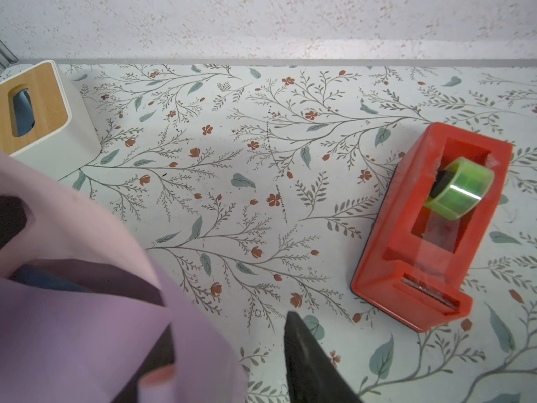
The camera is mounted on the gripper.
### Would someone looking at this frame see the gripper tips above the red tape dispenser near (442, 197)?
no

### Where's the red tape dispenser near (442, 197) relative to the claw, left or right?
right

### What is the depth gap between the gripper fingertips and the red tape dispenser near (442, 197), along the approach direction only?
3.6 inches

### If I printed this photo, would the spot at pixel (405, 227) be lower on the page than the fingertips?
no

